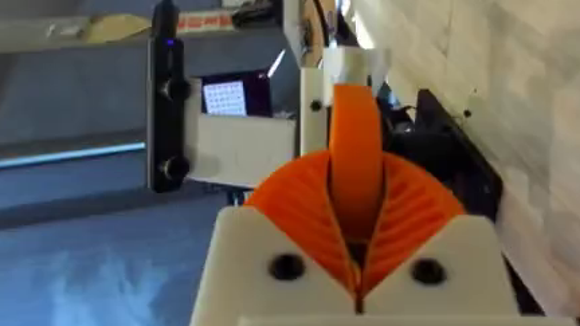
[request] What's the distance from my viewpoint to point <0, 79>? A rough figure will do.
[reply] 3.23m.
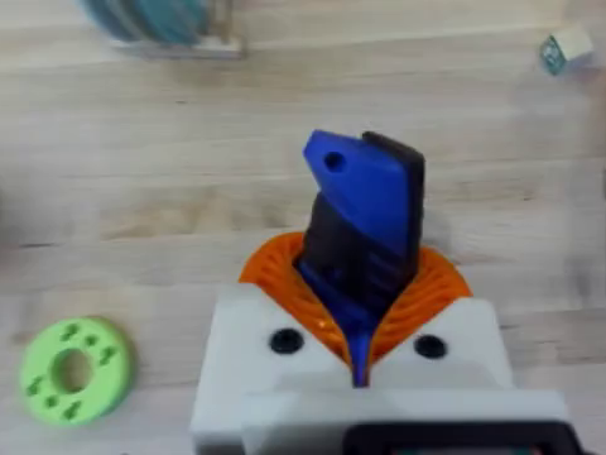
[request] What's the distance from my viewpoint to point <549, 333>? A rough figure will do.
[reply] 0.39m.
